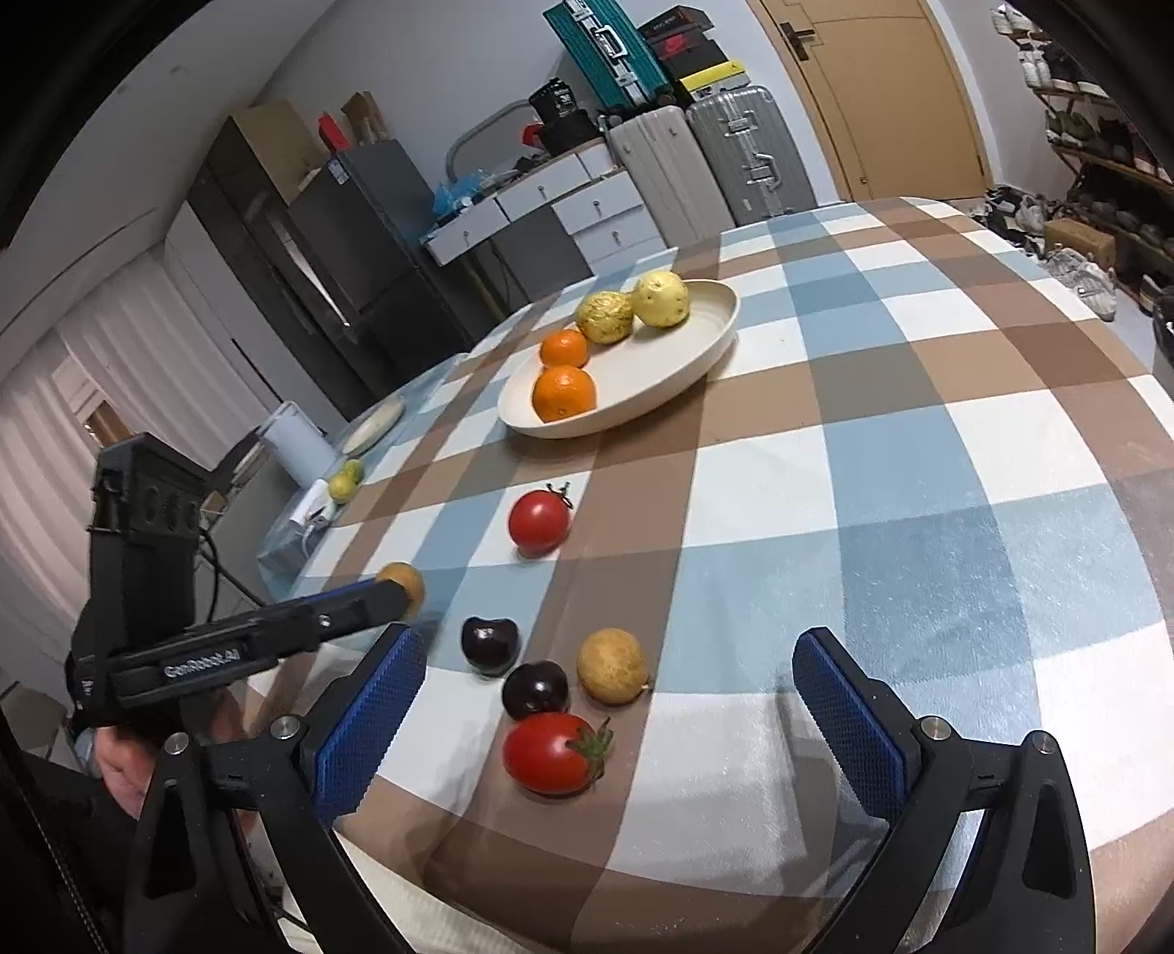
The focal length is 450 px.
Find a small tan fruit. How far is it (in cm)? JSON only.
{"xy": [613, 666], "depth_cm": 14.2}
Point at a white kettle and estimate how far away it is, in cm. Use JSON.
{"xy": [290, 448], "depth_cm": 97.0}
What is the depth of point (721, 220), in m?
1.48
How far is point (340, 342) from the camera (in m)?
2.27
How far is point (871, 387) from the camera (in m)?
0.20
